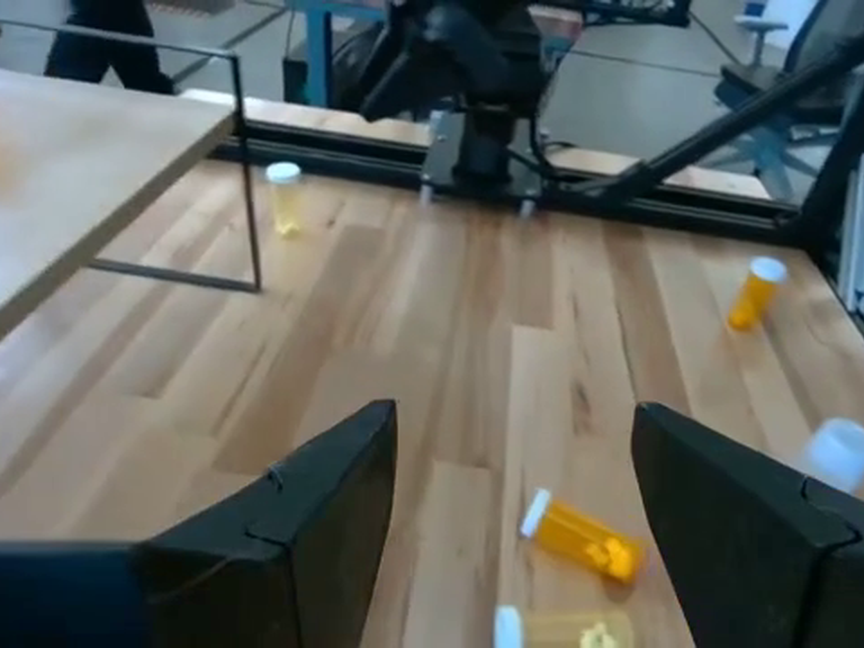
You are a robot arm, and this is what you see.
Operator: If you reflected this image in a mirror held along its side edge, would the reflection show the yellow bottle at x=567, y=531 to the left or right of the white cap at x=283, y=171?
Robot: Left
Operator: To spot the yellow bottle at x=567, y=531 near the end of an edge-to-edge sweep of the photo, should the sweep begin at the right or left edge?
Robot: Left
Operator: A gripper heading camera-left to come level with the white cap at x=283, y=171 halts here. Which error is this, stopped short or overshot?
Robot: Stopped short
